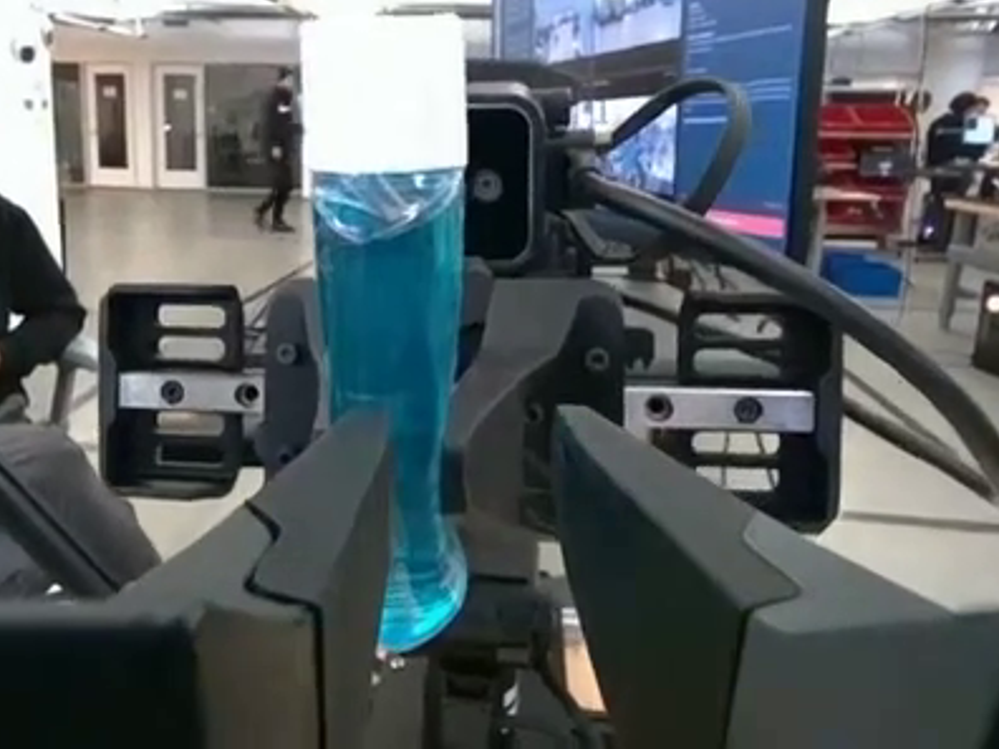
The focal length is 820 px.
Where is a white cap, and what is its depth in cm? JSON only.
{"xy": [384, 64], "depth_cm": 10.2}
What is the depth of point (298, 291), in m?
0.189
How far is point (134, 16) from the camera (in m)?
4.856
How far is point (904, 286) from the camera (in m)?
5.405
